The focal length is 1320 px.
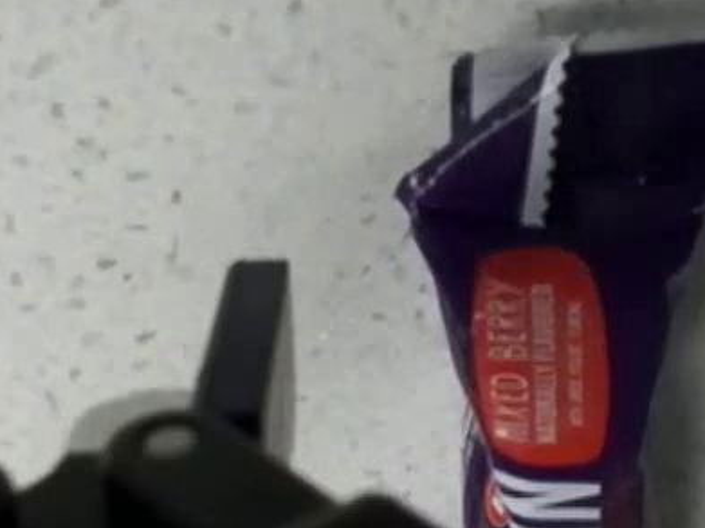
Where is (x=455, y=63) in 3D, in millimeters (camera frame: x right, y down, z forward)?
(14, -28, 183)

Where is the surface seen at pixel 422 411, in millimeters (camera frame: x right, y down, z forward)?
(12, 25, 232)

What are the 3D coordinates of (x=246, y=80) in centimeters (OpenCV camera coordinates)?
(-1.6, -2.8, 19.6)

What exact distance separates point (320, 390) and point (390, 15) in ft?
0.234

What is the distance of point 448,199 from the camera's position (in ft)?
0.593

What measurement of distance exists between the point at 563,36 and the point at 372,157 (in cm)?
4.3

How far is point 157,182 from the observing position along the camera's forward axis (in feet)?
0.679

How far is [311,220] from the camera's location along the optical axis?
0.689 ft

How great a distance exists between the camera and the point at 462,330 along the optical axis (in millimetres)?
191

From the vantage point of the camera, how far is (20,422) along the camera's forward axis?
0.777ft

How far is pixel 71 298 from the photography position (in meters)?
0.221

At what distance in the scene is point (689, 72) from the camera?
0.174m

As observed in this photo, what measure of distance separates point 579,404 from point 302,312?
2.03 inches

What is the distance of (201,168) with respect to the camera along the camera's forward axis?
20.5 cm

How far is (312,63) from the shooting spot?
0.636ft

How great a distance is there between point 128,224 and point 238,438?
0.340 ft
